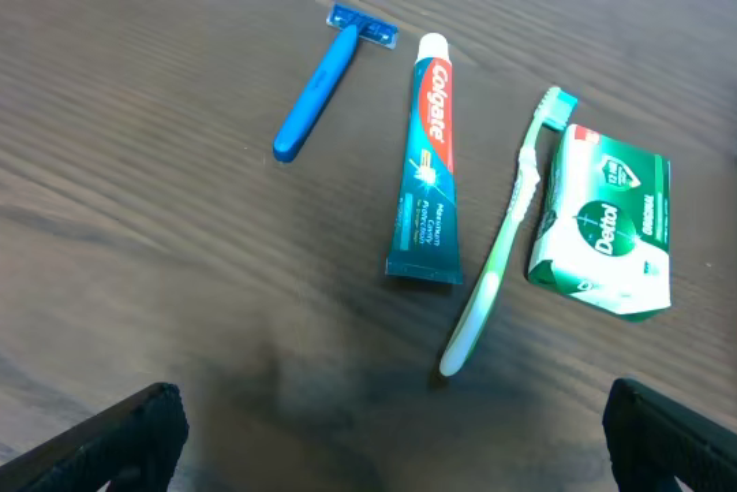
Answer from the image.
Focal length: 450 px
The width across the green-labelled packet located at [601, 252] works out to 55 millimeters.
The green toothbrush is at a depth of 254 millimeters.
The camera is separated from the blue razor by 257 millimeters.
